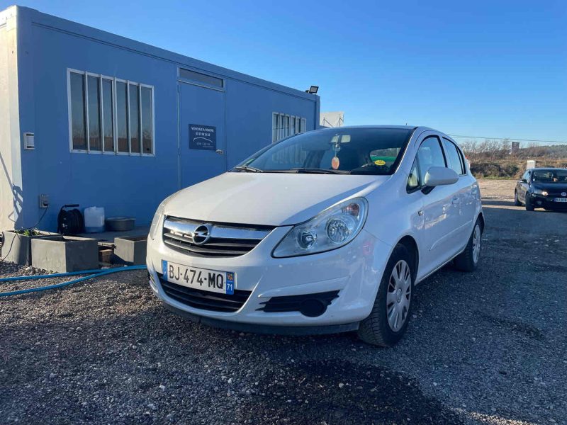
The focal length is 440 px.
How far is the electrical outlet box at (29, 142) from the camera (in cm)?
596.9
